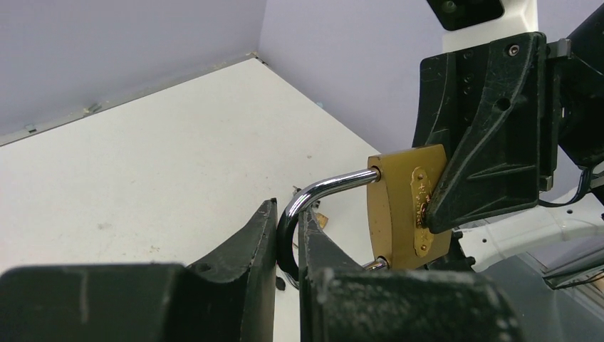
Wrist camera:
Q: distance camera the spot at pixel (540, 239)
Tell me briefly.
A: 45.0 cm from the camera.
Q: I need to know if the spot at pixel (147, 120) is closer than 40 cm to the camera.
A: No.
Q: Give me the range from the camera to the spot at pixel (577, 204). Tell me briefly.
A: Roughly 43.7 cm from the viewpoint.
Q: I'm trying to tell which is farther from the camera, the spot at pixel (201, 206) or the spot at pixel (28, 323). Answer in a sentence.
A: The spot at pixel (201, 206), it's more distant.
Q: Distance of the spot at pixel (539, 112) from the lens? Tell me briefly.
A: Depth: 17.1 cm.
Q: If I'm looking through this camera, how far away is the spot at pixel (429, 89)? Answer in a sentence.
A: The camera is 20.9 cm from the spot at pixel (429, 89).
